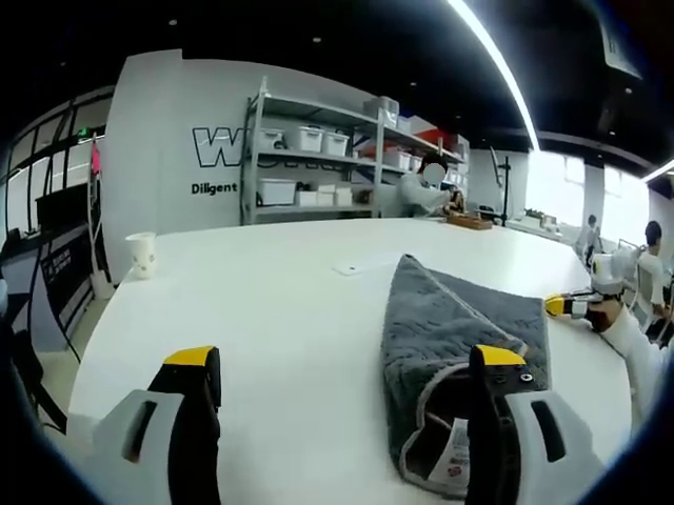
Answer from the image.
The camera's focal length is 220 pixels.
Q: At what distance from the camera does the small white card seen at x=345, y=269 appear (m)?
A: Around 0.453 m.
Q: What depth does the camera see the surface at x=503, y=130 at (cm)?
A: I'd say 357.9 cm.
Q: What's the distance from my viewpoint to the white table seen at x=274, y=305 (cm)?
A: 30.2 cm or so.
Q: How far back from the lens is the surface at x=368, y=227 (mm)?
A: 974 mm from the camera.
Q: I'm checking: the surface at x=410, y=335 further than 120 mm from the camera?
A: Yes
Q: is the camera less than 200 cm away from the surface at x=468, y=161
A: No
